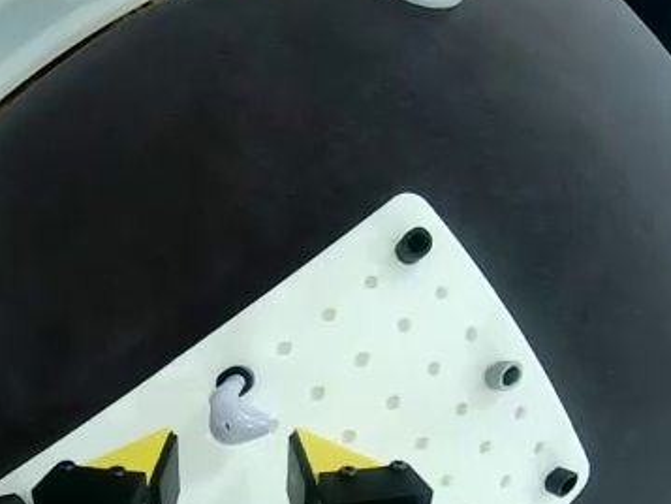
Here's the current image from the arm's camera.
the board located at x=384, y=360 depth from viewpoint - 140mm
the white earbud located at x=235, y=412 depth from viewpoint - 101mm
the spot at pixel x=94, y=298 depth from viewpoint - 142mm
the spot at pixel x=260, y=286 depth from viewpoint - 150mm
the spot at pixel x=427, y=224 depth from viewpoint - 157mm
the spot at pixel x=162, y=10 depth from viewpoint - 189mm
